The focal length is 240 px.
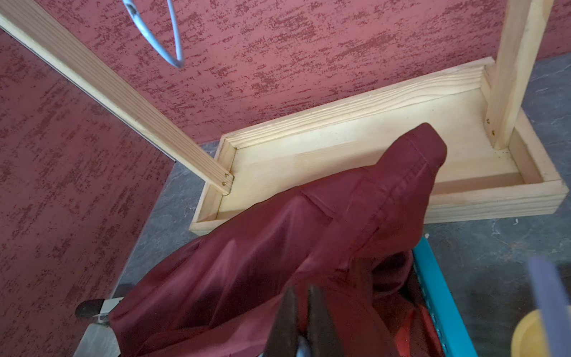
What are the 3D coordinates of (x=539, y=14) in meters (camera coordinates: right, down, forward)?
(0.227, -0.137, 0.194)

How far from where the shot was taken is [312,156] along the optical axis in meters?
0.504

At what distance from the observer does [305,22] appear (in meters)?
0.405

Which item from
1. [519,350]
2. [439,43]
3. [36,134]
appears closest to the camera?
[519,350]

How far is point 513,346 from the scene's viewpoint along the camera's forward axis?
0.205 meters

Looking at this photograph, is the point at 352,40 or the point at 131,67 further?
the point at 131,67

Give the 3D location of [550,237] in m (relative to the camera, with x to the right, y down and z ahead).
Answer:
(0.314, 0.065, 0.271)

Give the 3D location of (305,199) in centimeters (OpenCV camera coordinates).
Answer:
(2.2, 1.9, 25.8)

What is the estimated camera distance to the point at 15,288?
526 mm

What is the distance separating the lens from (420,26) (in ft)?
1.212

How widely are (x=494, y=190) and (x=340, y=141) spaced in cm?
26.6

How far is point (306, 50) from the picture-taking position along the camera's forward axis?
448mm

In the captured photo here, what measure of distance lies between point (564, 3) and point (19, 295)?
1.053m

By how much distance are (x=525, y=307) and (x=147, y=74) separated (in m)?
0.775

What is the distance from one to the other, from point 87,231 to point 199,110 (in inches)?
15.24

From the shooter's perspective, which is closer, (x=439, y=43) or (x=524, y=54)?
(x=524, y=54)

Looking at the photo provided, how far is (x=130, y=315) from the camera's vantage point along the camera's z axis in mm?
278

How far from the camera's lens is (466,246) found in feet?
1.009

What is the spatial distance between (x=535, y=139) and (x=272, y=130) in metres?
0.445

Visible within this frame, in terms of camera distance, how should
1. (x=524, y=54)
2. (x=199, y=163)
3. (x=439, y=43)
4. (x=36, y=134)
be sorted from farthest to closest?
(x=36, y=134)
(x=199, y=163)
(x=439, y=43)
(x=524, y=54)

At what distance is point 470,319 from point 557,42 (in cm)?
41.9

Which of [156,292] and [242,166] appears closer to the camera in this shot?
[156,292]

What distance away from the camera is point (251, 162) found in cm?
58.4
